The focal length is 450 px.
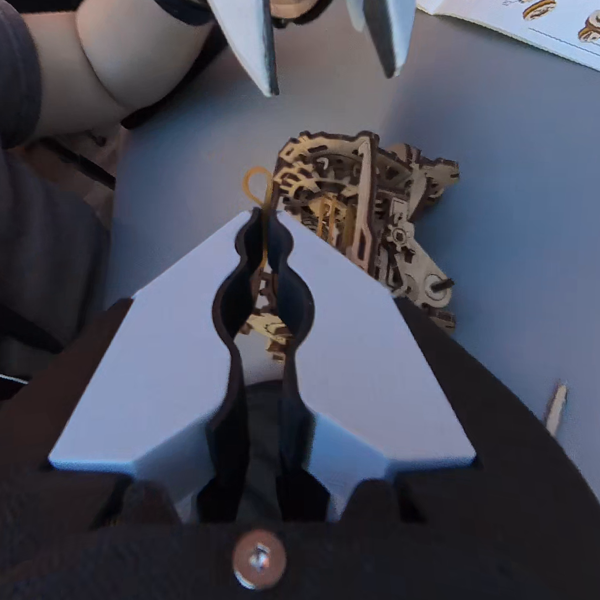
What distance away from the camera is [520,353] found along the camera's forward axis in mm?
174

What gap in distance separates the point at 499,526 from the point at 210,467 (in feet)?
0.138

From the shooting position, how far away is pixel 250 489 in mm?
199

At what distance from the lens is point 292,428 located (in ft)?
0.261

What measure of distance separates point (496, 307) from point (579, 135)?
8.0 centimetres

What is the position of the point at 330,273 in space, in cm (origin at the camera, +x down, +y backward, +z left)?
(-0.7, -10.3, -0.7)

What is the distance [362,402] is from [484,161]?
0.170 meters

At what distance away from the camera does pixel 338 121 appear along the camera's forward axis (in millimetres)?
273

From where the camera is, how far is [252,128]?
0.327m

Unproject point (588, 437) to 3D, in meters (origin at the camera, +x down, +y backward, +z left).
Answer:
(0.042, -0.155, -0.090)

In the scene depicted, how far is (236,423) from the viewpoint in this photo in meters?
0.079

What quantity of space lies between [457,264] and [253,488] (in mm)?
130

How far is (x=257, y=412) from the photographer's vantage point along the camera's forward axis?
0.690ft

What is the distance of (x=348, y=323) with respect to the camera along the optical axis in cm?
9.0

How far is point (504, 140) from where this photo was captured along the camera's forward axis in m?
0.204

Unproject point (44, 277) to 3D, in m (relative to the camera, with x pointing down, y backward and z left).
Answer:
(-0.018, -0.322, 0.194)
